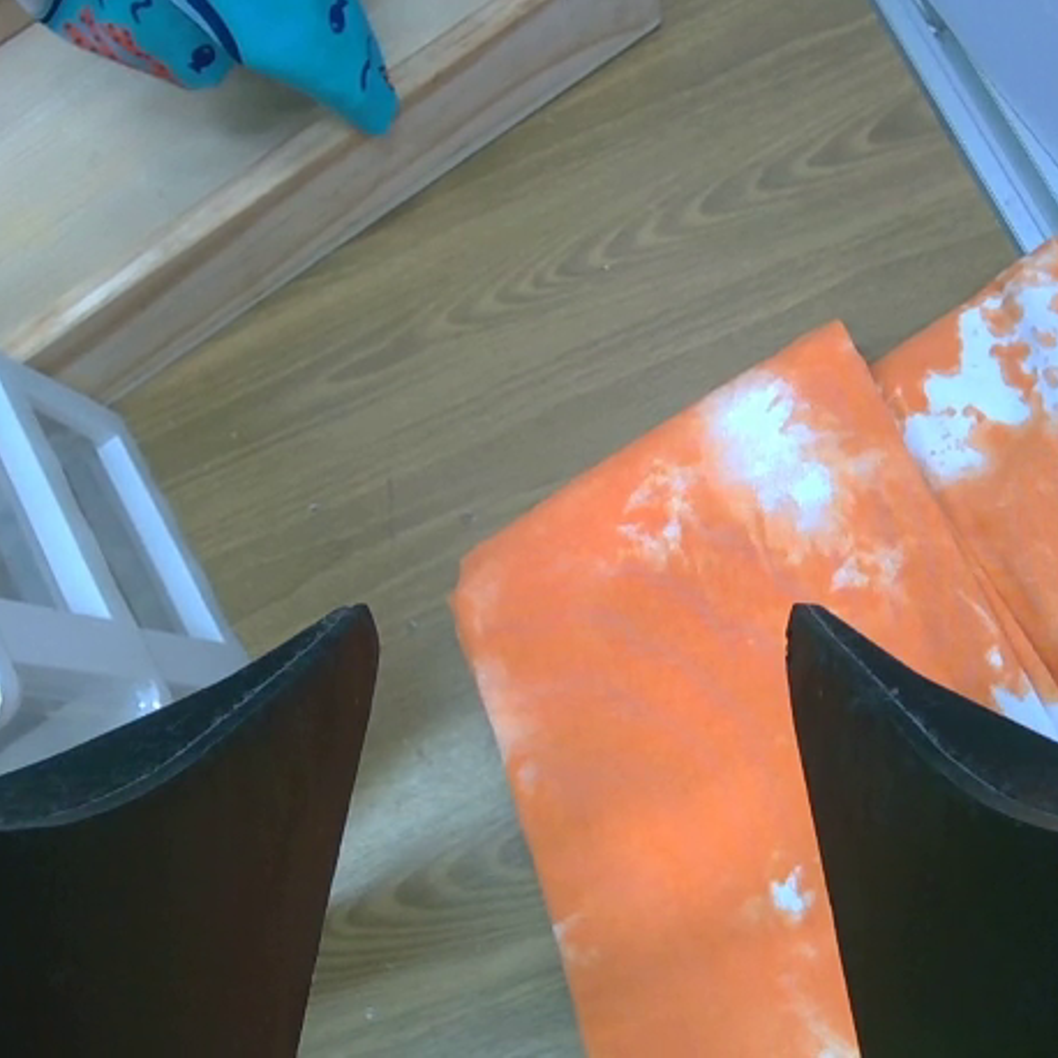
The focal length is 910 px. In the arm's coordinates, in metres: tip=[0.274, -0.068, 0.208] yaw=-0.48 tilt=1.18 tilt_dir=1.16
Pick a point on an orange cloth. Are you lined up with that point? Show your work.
Orange cloth: at (1026, 513)
Spot straight below the gripper: (675, 709)
Gap right in the picture ≈ 0.116 m
Gap up in the picture ≈ 0.058 m
Picture right, in the arm's axes = (cos(yaw), sin(yaw)) = (cos(-0.48), sin(-0.48)) = (0.887, -0.462)
Picture up, in the arm's axes = (-sin(yaw), cos(yaw)) = (0.462, 0.887)
Move = gap right × picture right + gap up × picture up = 0.116 × (0.887, -0.462) + 0.058 × (0.462, 0.887) = (0.130, -0.002) m
Goal = tip + move = (0.274, -0.068) + (0.130, -0.002) = (0.404, -0.070) m
Distance to move = √(0.130² + (-0.002)²) = 0.130 m
Lined up (within 0.02 m)? 0.130 ≥ 0.02, so no
